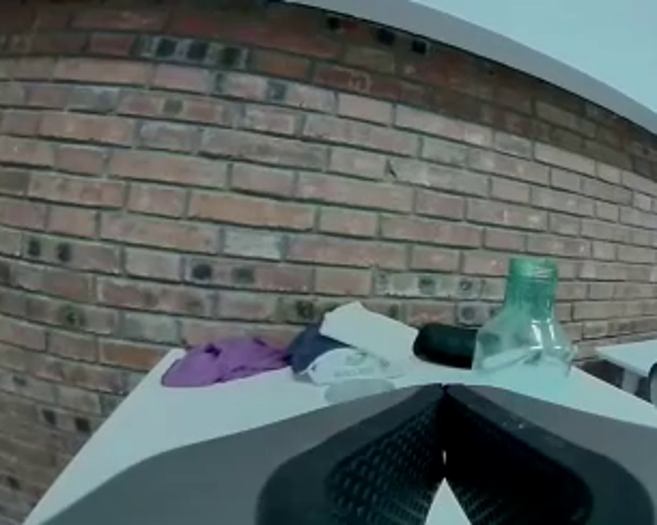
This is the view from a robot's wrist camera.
Looking through the camera, the point at (326, 29) is about fifty-eight centimetres away.
Measured from the camera, the point at (192, 41) is fifty-seven centimetres away.
The actual distance between the brick wall at pixel (182, 179) and the point at (412, 360) is close to fifty-four centimetres.
Between the point at (268, 267) and the purple cloth at pixel (222, 362), the nearer to the camera turns out to be the purple cloth at pixel (222, 362).
